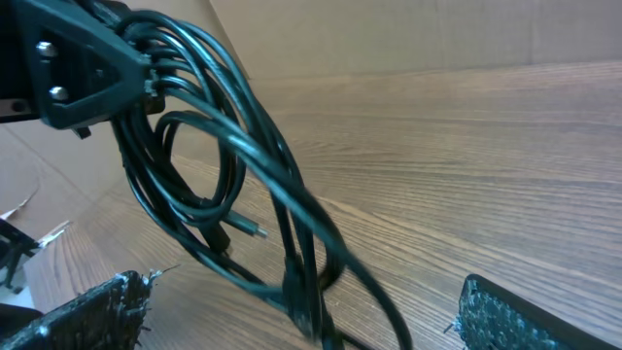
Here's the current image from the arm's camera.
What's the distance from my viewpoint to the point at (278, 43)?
approx. 88.0 centimeters
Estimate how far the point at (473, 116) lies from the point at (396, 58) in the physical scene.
approx. 25.9 centimeters
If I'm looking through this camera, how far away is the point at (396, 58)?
approx. 69.1 centimeters
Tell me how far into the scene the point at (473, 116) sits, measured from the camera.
approx. 50.0 centimeters
